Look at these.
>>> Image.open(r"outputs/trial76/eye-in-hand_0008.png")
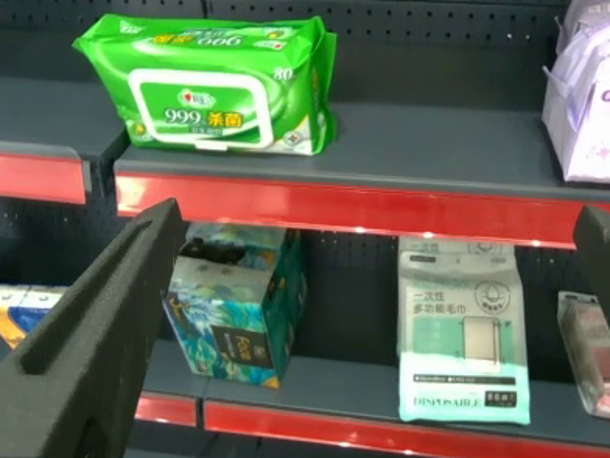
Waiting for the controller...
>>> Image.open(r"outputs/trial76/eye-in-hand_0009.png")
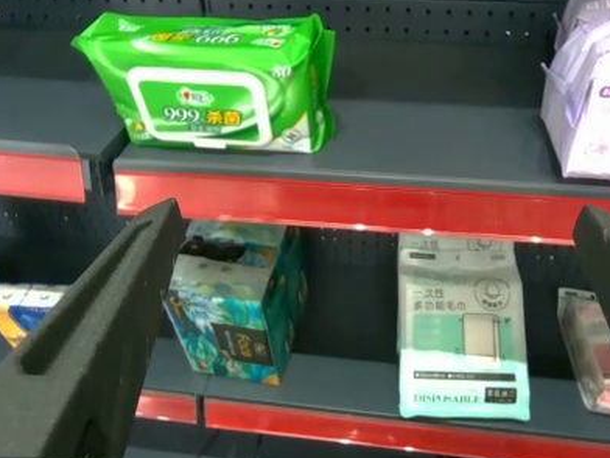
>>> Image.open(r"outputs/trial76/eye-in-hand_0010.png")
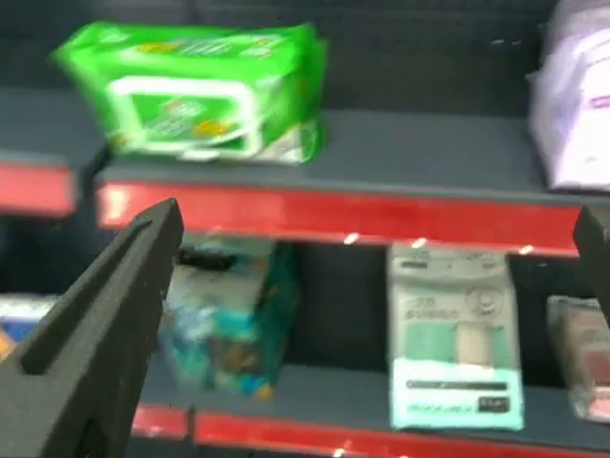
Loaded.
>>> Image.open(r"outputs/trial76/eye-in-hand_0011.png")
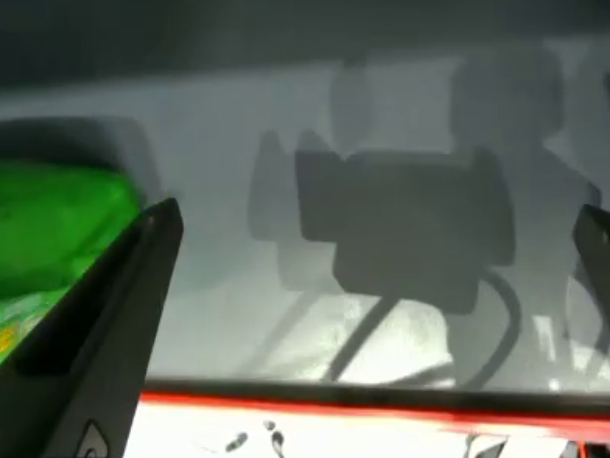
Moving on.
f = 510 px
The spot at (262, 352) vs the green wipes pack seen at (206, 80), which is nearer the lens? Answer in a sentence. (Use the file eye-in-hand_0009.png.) Of the spot at (262, 352) and the green wipes pack seen at (206, 80), the lower depth value goes to the green wipes pack seen at (206, 80).
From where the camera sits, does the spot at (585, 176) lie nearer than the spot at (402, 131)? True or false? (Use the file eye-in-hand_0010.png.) true
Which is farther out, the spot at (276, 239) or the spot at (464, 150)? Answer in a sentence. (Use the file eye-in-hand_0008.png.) When the spot at (276, 239) and the spot at (464, 150) are compared by camera distance, the farther is the spot at (276, 239).
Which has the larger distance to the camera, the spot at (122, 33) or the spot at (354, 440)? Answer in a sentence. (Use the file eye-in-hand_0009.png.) Seen from the camera, of the spot at (122, 33) and the spot at (354, 440) the further one is the spot at (354, 440).
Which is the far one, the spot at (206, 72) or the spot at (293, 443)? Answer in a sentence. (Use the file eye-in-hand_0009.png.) Given the spot at (206, 72) and the spot at (293, 443), the farther one from the lens is the spot at (293, 443).
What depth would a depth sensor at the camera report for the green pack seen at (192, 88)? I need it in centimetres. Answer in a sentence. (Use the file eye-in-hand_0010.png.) The green pack seen at (192, 88) appears at a camera distance of 40.6 cm.
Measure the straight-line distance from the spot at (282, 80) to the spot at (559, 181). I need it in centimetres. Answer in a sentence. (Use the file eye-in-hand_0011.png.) distance from the spot at (282, 80) to the spot at (559, 181) is roughly 11.6 cm
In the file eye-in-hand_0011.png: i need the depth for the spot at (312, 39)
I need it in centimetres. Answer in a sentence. The spot at (312, 39) lies at roughly 21.0 cm from the camera.
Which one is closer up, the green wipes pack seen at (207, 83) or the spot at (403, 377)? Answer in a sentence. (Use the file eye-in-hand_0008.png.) Of the green wipes pack seen at (207, 83) and the spot at (403, 377), the camera is closer to the green wipes pack seen at (207, 83).
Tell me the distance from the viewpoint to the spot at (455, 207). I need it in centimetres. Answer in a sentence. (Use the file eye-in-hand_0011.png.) The estimated depth of the spot at (455, 207) from the camera is 19.4 cm.
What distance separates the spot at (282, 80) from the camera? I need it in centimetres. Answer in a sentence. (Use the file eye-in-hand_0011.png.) Seen from the camera, the spot at (282, 80) lies at a depth of 21.4 cm.
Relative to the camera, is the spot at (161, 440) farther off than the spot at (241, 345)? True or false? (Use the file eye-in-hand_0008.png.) true
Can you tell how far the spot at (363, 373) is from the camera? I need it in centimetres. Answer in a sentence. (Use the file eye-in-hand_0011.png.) The camera is separated from the spot at (363, 373) by 20.1 cm.
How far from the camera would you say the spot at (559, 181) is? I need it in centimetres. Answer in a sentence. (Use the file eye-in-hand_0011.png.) Looking through the camera, the spot at (559, 181) is about 18.3 cm away.
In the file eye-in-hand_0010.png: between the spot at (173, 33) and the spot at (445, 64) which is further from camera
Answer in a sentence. As for the spot at (173, 33) and the spot at (445, 64), the farther away is the spot at (445, 64).
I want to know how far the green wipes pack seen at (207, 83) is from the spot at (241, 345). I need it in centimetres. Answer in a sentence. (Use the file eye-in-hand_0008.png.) The estimated distance from the spot at (241, 345) to the green wipes pack seen at (207, 83) is 36.1 cm.
